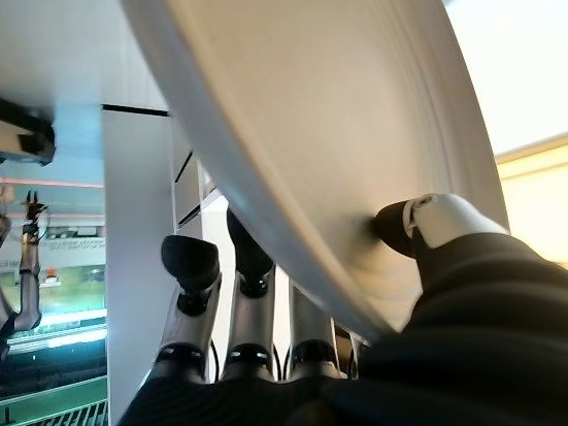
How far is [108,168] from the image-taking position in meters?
1.527

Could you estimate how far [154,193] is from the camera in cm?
157.7

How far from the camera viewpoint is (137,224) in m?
1.528

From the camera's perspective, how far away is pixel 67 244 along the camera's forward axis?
3248 mm

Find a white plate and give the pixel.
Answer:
(345, 117)

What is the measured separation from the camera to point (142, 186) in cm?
156.3

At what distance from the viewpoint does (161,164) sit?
160.9cm
